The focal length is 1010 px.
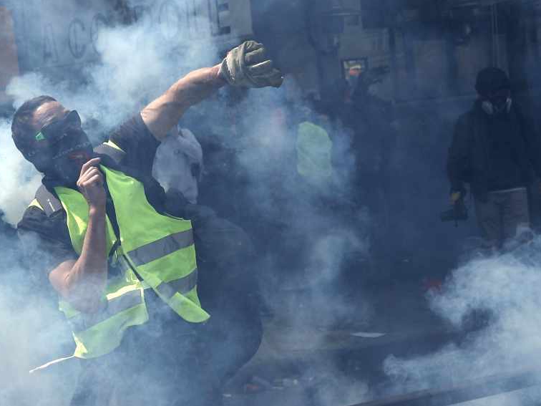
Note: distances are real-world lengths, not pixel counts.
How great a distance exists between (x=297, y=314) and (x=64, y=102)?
2644mm

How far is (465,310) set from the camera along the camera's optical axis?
477 cm

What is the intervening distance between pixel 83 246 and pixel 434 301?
359 cm

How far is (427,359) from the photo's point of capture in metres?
5.01

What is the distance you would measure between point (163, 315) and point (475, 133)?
141 inches

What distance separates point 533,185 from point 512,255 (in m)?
1.38

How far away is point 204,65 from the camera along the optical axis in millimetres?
4848

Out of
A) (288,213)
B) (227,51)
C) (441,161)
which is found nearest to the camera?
(227,51)

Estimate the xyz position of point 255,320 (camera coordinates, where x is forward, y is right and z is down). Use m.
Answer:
(3.15, -0.05, 0.37)

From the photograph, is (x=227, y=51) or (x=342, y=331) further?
(x=342, y=331)

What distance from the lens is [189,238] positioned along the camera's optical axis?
3020 millimetres

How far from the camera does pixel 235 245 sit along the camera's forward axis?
10.2 feet

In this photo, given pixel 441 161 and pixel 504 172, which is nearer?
pixel 504 172

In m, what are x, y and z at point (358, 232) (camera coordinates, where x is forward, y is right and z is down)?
(7.65, 0.67, 0.22)

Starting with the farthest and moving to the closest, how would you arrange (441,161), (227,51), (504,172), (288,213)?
(441,161)
(288,213)
(504,172)
(227,51)

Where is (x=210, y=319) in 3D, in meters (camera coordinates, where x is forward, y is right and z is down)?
(3.04, -0.18, 0.35)

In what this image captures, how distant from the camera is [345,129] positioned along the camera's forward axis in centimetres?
760

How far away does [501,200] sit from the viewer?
6.05m

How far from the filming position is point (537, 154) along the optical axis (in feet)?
19.8

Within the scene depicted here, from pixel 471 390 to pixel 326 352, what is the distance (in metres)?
3.19

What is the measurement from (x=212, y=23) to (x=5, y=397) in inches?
75.5

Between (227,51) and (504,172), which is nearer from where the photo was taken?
(227,51)

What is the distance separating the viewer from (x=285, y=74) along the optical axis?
8.08 m
